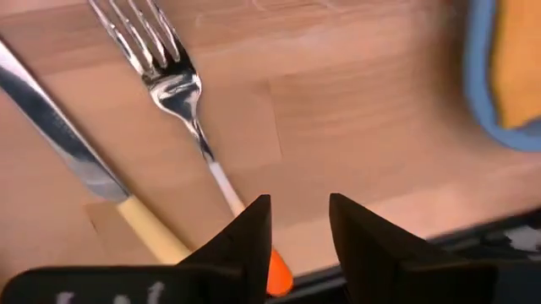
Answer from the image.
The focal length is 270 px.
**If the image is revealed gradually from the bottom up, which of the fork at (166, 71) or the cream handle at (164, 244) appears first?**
the cream handle

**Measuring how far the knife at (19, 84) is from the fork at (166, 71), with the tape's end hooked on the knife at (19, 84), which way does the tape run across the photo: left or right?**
right

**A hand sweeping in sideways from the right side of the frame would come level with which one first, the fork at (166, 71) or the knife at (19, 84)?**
the fork

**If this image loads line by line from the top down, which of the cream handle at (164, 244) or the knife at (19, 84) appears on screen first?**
the knife

